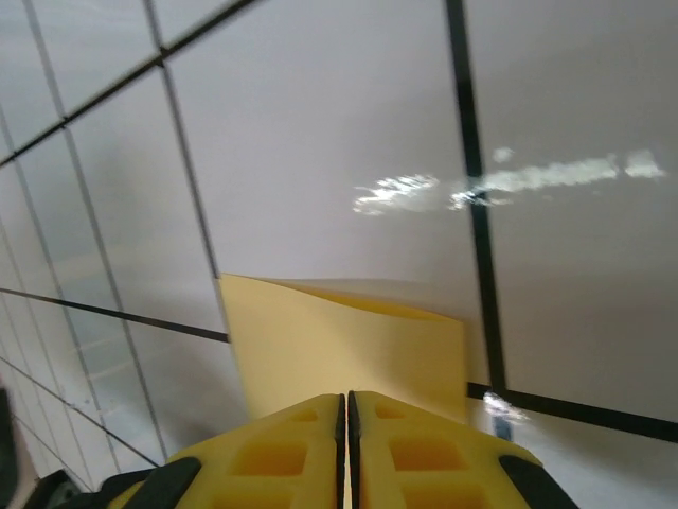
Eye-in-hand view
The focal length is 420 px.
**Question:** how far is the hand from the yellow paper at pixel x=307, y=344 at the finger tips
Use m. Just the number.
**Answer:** 0.038

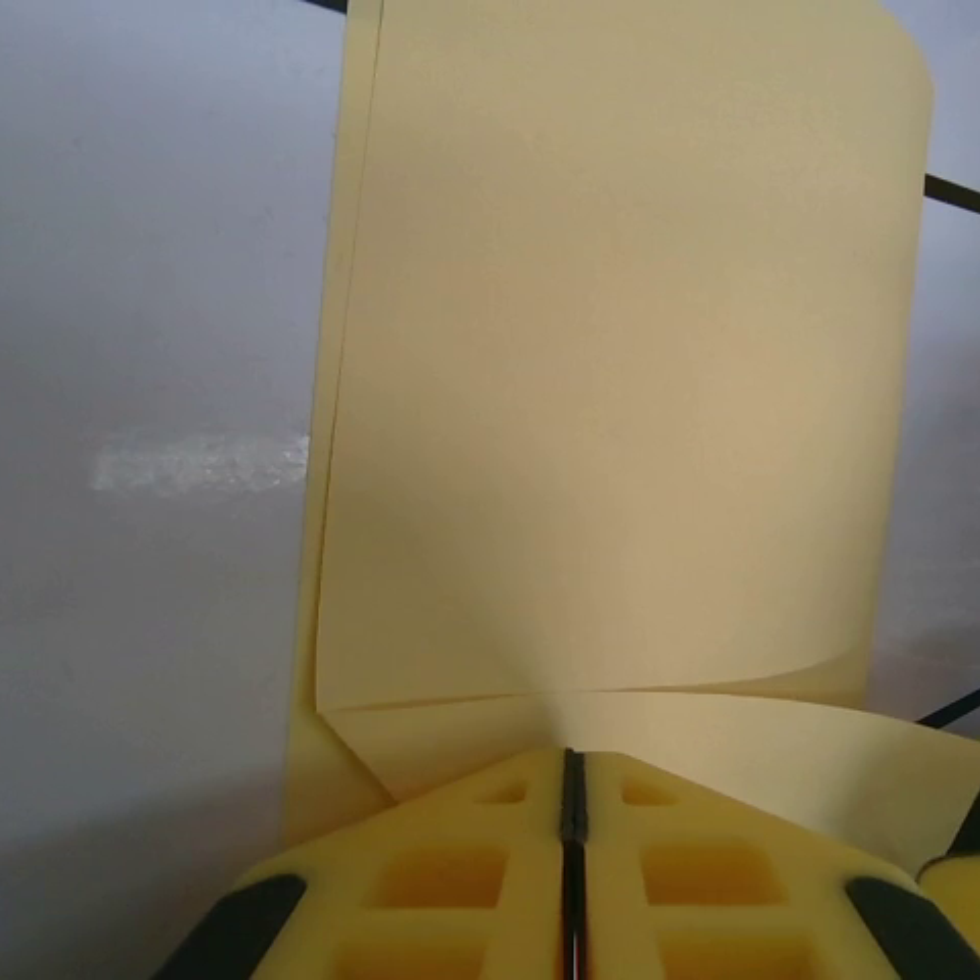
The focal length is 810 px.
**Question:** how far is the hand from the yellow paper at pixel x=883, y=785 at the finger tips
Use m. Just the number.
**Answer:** 0.062

